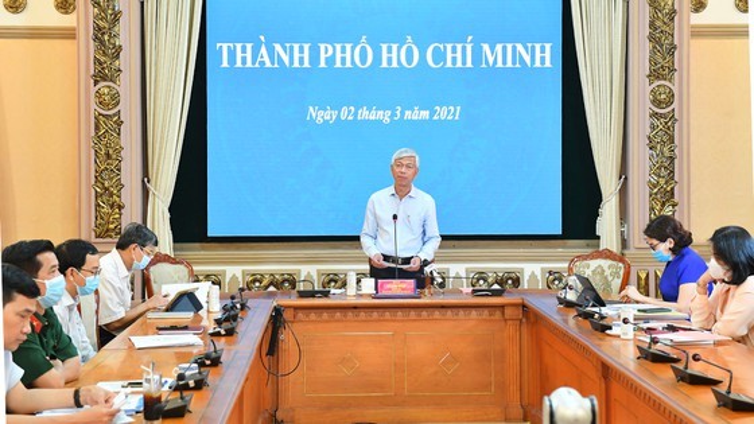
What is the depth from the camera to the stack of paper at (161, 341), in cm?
412.9
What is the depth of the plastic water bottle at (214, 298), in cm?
518.8
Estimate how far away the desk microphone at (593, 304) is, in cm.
487.5
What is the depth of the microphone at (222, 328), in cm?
442.6
